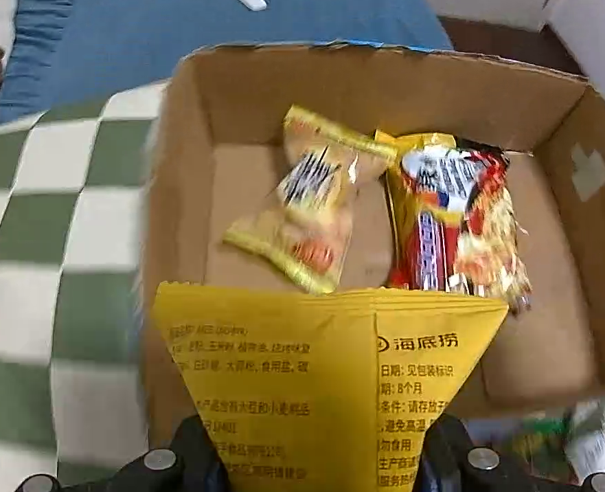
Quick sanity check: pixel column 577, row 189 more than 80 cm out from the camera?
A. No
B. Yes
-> A
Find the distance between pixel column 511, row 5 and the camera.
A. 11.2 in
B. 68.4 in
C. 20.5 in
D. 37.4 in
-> B
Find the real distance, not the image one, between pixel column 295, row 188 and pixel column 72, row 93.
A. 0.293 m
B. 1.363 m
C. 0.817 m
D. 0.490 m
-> C
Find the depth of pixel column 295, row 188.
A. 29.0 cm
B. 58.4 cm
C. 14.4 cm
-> A
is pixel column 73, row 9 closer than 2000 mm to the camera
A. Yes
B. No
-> A
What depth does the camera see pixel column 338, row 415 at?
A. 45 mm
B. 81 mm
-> B
